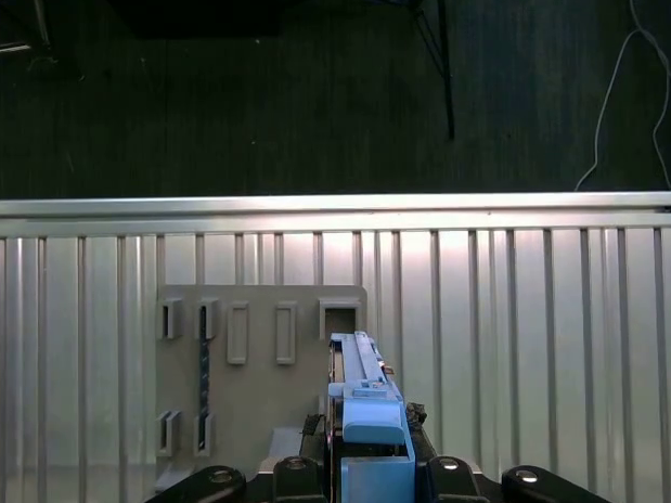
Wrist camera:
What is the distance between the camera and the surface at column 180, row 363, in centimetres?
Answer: 41.9 centimetres or so.
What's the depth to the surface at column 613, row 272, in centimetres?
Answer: 44.4 centimetres.
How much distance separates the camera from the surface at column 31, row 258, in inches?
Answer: Close to 16.7 inches.
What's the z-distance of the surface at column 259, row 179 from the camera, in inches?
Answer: It's 49.2 inches away.
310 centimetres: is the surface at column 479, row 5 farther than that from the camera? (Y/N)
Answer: N
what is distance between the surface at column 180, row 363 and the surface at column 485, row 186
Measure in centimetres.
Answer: About 108.6 centimetres.
